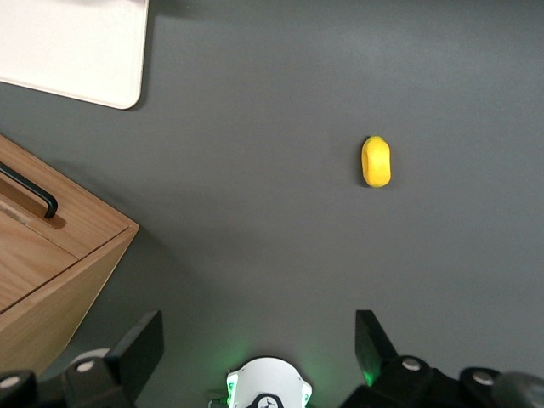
**What width must the gripper clear to close on the lemon at pixel (376, 161)? Answer in a sentence.**
Width-wise, the lemon at pixel (376, 161) comes in at 4.9 cm.

**Report the depth value at the tray at pixel (76, 48). Answer in a sentence.**
The distance from the camera to the tray at pixel (76, 48) is 53.5 cm.

**how big is the lemon at pixel (376, 161) lengthwise
Answer in a sentence.**
The real-world length of the lemon at pixel (376, 161) comes to approximately 8.3 cm.

